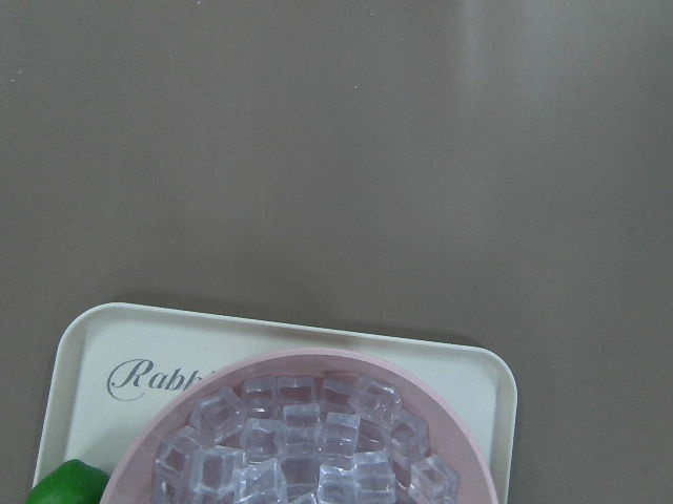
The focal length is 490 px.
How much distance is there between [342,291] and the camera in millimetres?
347

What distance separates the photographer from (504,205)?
1.219ft

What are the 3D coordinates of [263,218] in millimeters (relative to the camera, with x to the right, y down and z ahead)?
(-51, -25, 342)

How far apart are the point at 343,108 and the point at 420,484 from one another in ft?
0.836

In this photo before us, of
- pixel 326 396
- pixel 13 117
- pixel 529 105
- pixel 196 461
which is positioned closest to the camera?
pixel 196 461

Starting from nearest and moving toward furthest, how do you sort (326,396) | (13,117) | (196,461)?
(196,461)
(326,396)
(13,117)

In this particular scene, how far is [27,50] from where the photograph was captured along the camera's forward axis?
1.062 ft

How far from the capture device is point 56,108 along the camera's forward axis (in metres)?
0.324

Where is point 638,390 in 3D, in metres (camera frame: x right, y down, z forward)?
(0.235, 0.106, 0.380)

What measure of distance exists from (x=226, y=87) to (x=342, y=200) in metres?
0.113

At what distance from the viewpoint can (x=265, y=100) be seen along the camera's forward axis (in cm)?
34.7

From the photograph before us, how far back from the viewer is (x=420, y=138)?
364 millimetres

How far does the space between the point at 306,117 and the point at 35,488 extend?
0.937 feet

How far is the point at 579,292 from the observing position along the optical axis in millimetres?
377

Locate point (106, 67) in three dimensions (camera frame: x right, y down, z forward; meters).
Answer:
(-0.156, -0.127, 0.331)

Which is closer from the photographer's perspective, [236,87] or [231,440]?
[231,440]

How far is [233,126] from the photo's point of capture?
34.2 cm

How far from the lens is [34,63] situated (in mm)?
324

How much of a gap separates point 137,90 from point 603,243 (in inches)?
14.30

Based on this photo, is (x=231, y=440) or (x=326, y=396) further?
(x=326, y=396)

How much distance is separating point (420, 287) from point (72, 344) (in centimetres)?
23.5

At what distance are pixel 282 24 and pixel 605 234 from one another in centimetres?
29.4

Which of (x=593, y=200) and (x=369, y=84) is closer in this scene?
(x=369, y=84)
